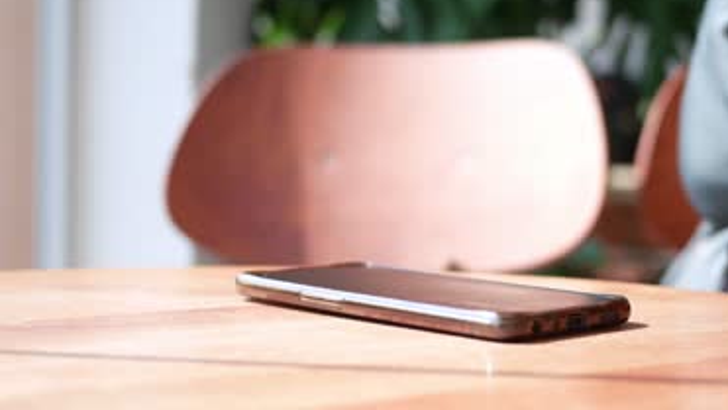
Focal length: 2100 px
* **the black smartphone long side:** 14.5 centimeters
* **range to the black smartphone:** 77.9 centimeters
